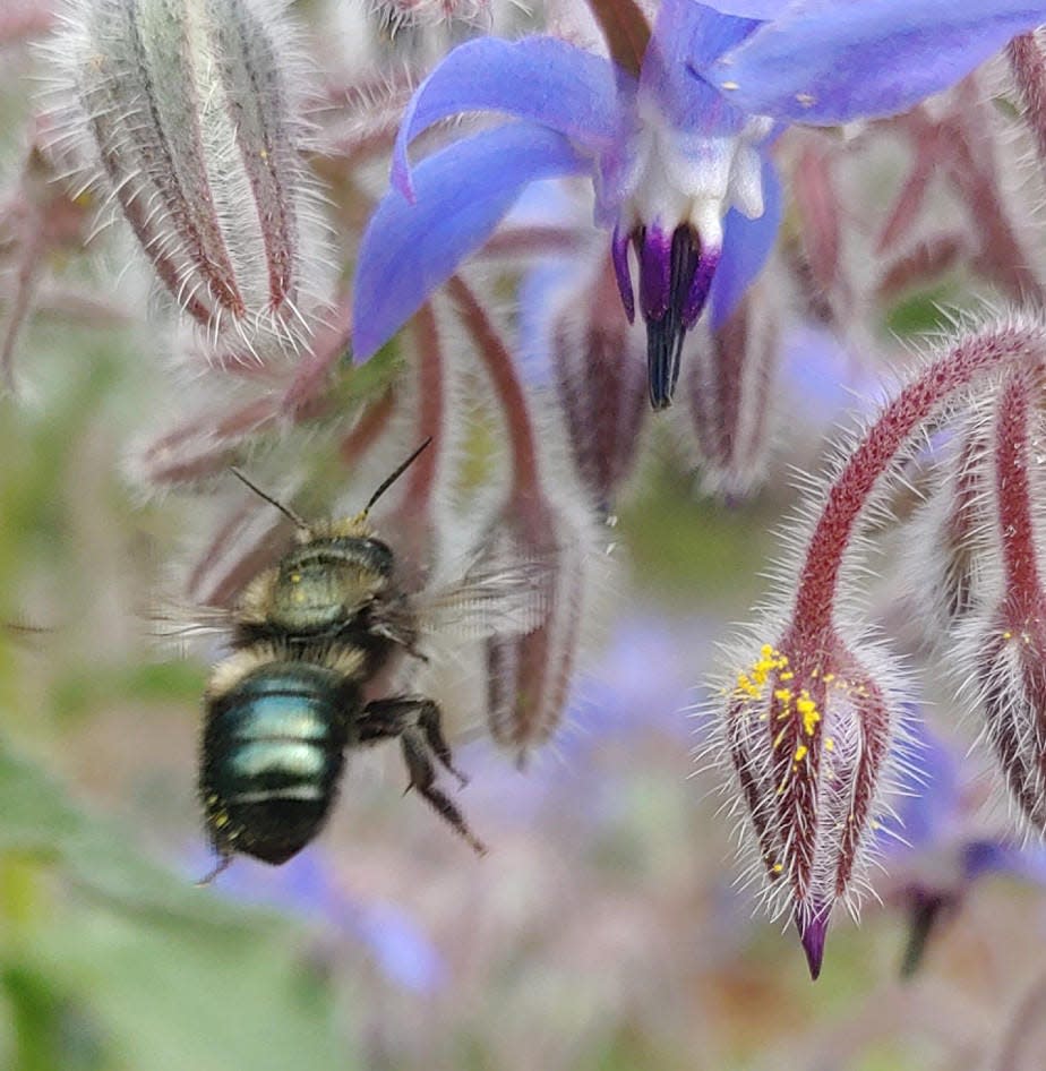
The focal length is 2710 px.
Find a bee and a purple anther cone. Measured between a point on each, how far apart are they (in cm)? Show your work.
Bee: pixel (325, 684), depth ≈ 9.4 cm
Purple anther cone: pixel (669, 302), depth ≈ 8.5 cm
Difference in the image plane ≈ 1.7 cm
Depth difference = 9.4 - 8.5 = 0.9 cm
Straight-line distance = √(difference in the image plane² + depth difference²) = √(1.7² + 0.9²) = 1.9 cm
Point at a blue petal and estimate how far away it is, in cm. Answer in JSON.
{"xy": [445, 222], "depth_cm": 8.3}
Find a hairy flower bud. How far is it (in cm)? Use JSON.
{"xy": [809, 770], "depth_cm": 8.2}
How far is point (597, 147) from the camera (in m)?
0.085
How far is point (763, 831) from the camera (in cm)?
8.3
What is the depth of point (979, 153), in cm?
9.1
